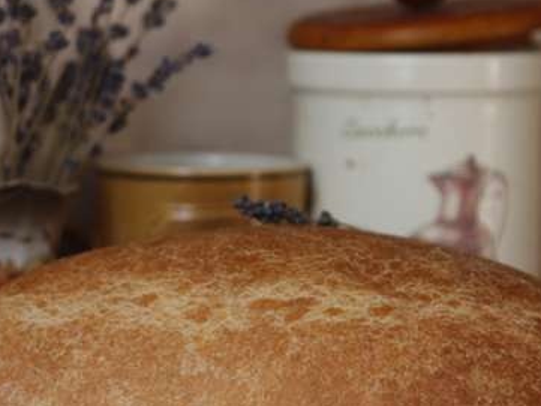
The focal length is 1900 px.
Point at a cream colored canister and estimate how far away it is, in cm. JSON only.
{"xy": [427, 144], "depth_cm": 89.2}
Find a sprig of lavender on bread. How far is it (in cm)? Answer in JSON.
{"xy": [280, 213], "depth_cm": 75.6}
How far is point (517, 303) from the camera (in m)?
0.686
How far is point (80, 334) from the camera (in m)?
0.679
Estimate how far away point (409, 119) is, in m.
0.890
